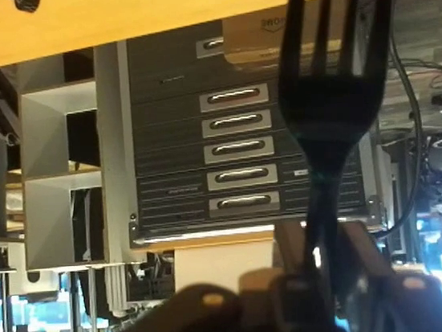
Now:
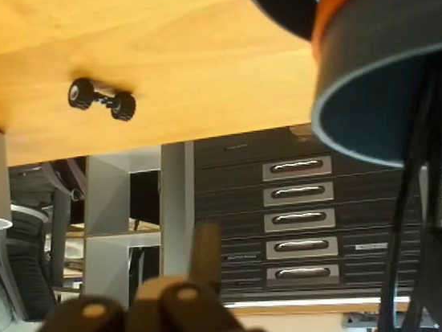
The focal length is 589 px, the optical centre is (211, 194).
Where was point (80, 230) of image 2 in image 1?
[19, 177]
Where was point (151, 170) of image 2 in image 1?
[87, 110]
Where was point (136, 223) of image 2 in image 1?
[76, 165]
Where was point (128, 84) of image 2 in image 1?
out of view
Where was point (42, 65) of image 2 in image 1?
out of view
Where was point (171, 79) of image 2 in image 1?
out of view
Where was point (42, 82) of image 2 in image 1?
out of view
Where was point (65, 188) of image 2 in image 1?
out of view
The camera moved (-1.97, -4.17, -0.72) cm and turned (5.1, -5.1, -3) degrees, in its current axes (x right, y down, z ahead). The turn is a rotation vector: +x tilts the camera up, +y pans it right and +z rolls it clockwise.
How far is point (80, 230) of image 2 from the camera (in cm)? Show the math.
Match in image 1: (19, 177)
Lens distortion: small
Corrected for the turn = (19, 177) rotated by (-5.1, 5.1, 3) degrees = (75, 221)
Parallax in y = 221 - 230 = -9 px, too small to triangulate
Depth by eye: about 324.6 cm
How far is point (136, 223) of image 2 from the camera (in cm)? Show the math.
Match in image 1: (76, 165)
Lens distortion: small
Corrected for the turn = (76, 165) rotated by (-5.1, 5.1, 3) degrees = (131, 212)
Parallax in y = 212 - 223 = -11 px
Pixels from centre = 212 - 194 = 18 px
Depth = (focal length * move down - pixels from centre * move ahead) / parallax = (589 * (-4.17) - 18 * (-0.72)) / (-11) = (-2456.13 - (-12.96)) / (-11) = -2443.17 / (-11) = 222.1 cm
